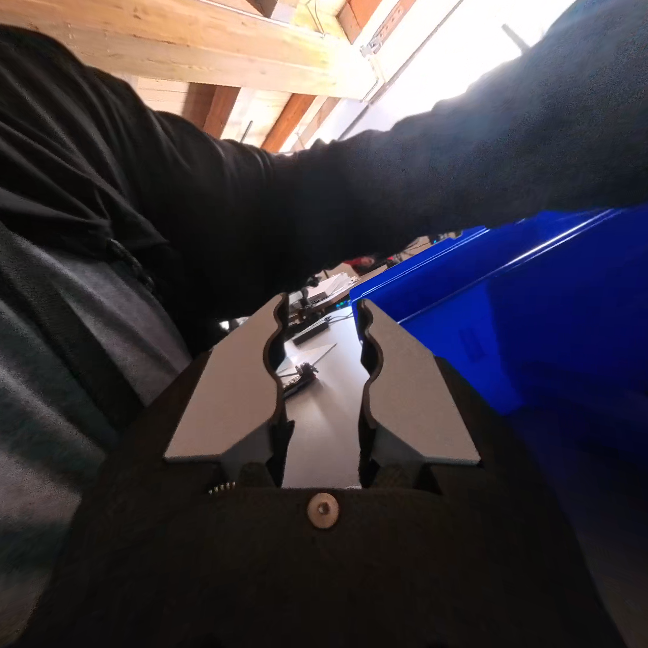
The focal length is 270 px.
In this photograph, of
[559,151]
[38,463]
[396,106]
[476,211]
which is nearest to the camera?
[38,463]

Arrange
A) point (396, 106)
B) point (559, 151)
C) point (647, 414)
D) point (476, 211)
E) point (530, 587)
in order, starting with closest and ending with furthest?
point (530, 587) → point (647, 414) → point (559, 151) → point (476, 211) → point (396, 106)

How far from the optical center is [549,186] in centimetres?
17.3

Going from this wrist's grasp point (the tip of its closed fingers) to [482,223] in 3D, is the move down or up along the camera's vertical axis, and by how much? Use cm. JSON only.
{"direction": "up", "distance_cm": 6.7}

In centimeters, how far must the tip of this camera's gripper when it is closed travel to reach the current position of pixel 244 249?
14.6

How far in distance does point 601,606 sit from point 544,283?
16.8cm

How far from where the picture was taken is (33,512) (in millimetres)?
121

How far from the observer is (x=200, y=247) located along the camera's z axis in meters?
0.248

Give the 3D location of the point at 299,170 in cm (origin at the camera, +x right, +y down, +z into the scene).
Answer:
(-2.5, -15.3, 27.0)

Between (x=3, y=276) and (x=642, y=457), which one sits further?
(x=3, y=276)

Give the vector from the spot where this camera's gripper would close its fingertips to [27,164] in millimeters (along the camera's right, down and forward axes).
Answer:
(-175, -80, 8)

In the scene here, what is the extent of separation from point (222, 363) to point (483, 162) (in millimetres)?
214

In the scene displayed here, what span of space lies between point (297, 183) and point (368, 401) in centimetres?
25.1

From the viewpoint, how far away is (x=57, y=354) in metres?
0.145

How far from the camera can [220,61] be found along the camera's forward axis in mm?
2051

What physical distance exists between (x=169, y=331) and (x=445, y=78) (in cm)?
421.5

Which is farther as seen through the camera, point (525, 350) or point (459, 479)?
point (525, 350)

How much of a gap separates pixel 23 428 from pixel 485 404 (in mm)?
191

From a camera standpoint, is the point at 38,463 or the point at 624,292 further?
the point at 624,292

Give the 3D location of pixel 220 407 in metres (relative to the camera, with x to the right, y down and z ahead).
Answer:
(-0.028, 0.023, 0.074)

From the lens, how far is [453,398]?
0.259 feet

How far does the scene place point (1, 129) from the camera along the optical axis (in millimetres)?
175

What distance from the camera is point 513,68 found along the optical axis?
169 millimetres

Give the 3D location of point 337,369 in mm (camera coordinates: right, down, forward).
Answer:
(23, 80, 477)

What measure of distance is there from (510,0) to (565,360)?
4.183 meters

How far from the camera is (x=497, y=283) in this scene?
169 millimetres

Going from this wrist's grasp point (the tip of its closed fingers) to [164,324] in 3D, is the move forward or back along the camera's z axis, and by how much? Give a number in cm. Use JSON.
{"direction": "forward", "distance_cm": 6.7}
